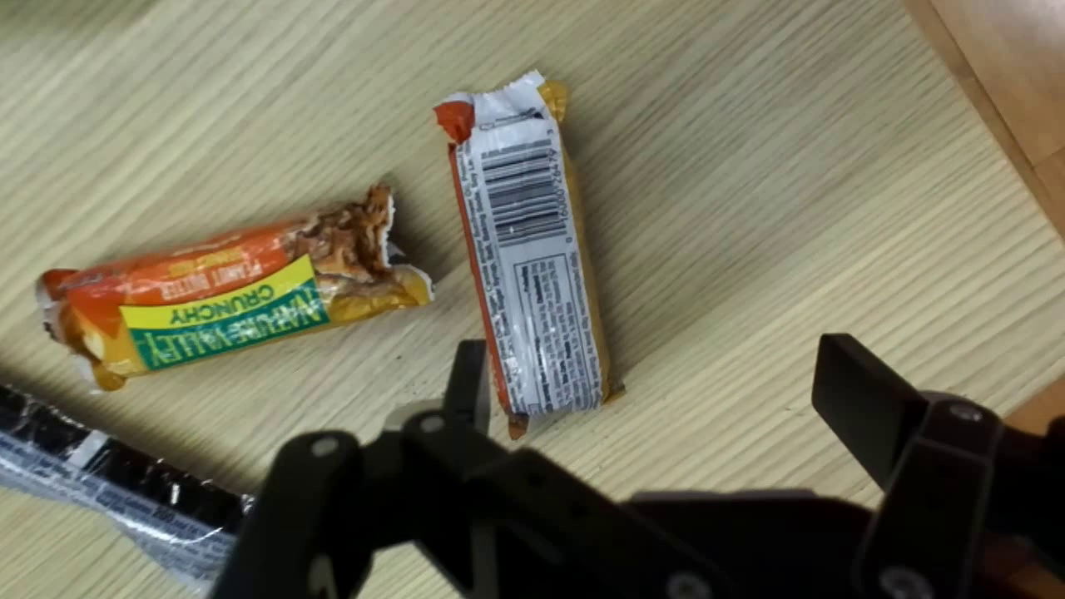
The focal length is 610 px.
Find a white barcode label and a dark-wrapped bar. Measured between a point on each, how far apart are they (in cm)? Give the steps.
White barcode label: at (533, 249), depth: about 20.3 cm
Dark-wrapped bar: at (108, 478), depth: about 21.8 cm
Gap across the image: about 17.3 cm
Depth gap = 21.8 - 20.3 = 1.5 cm
Distance = sqrt(gap across the image^2 + depth gap^2) = sqrt(17.3^2 + 1.5^2) = 17.4 cm
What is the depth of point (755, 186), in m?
0.23
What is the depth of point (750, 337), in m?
0.24
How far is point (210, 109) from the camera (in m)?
0.22
